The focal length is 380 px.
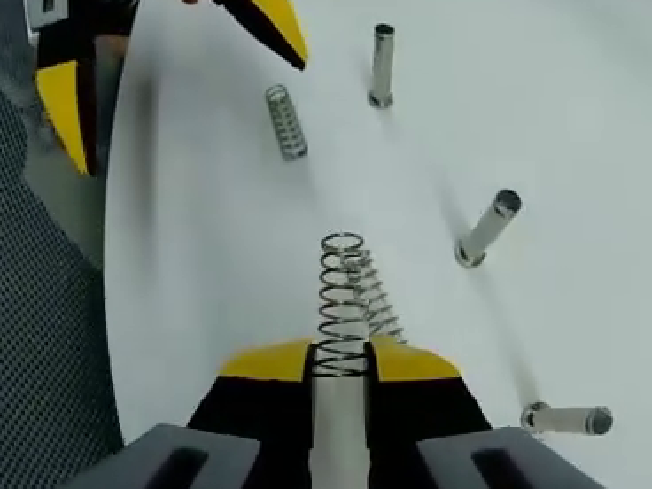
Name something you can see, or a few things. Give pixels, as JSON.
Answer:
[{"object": "held spring", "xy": [342, 275]}]

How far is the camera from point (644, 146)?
20.4cm

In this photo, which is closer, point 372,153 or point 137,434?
point 137,434

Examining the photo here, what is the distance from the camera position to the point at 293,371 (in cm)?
9.6

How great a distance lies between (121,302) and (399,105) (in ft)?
0.690

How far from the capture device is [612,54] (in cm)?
24.5

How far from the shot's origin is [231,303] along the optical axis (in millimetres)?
186

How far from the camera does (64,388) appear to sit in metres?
0.169

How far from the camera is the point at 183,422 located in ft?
0.536

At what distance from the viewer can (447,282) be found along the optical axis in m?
0.182

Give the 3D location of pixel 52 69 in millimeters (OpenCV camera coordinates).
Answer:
(-114, -66, 111)

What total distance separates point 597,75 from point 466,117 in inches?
6.00

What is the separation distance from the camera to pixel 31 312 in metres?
0.167

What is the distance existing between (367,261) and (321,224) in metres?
0.034

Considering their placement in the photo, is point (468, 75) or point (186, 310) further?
point (468, 75)

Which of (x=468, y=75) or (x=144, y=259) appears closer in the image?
(x=144, y=259)

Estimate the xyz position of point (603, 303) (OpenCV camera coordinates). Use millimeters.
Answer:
(154, 40, 167)

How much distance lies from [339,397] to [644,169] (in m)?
0.255
